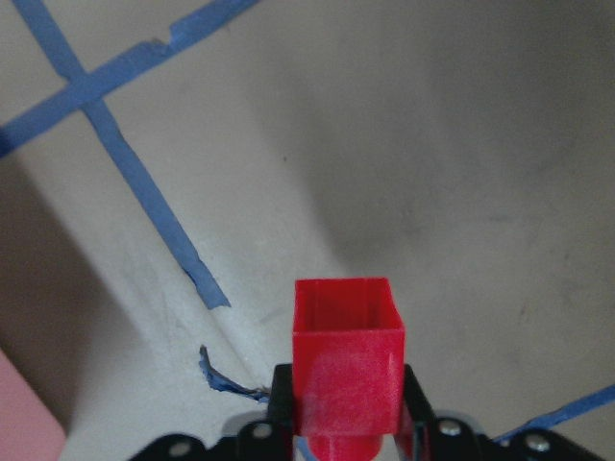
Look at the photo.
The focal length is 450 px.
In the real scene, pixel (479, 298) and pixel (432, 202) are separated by 53 millimetres, point to point.
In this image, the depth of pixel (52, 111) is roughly 176 millimetres.
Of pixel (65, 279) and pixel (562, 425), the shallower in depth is pixel (65, 279).
